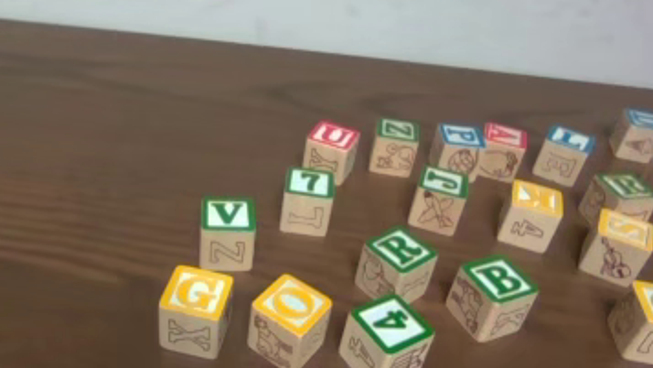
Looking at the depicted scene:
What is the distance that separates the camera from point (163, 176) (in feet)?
1.315

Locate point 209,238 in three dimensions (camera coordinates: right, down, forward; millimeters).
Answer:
(-65, 30, 322)

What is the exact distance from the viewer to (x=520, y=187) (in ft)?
1.307

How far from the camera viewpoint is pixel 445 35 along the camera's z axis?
0.611 m

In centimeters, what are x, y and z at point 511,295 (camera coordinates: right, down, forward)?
(9.1, 5.7, 31.4)

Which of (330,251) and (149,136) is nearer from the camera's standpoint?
(330,251)

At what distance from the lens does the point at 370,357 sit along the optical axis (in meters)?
0.281

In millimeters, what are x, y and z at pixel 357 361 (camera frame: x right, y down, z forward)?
(14, 86, 290)

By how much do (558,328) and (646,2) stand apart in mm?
392

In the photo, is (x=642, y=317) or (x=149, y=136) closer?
(x=642, y=317)

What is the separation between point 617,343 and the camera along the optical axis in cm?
33.9

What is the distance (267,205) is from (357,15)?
28.0 cm

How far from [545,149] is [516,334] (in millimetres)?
174

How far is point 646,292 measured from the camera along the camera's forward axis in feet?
1.098

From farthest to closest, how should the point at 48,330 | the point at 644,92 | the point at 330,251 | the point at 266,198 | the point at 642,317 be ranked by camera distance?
the point at 644,92, the point at 266,198, the point at 330,251, the point at 642,317, the point at 48,330

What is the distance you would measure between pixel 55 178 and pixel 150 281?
120 millimetres

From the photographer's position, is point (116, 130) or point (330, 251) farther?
point (116, 130)

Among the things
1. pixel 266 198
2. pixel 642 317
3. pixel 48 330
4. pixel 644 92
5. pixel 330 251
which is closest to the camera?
pixel 48 330

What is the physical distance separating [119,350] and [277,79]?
1.076 ft

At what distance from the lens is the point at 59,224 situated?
1.132ft

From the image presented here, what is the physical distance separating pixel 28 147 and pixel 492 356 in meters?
0.333

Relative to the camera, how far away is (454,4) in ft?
1.948

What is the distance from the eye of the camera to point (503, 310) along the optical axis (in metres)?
0.314
